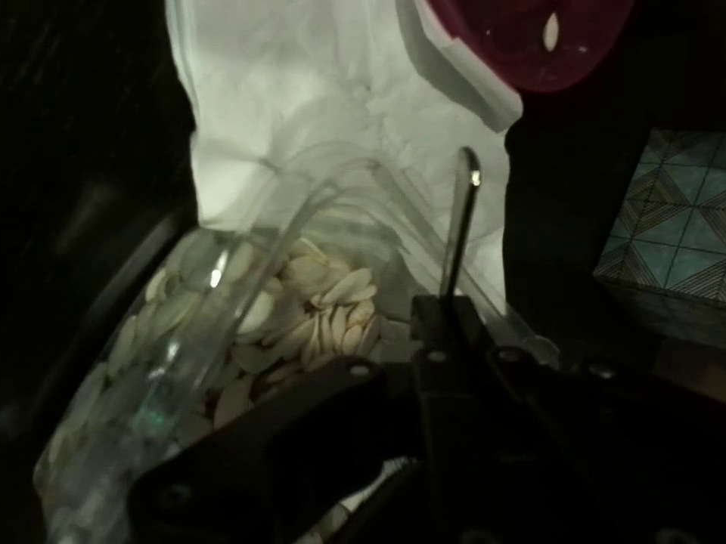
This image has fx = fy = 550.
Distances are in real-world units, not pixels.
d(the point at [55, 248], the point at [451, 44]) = 15.3 centimeters
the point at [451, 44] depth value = 20.9 centimeters
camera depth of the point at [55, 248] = 14.7 centimeters
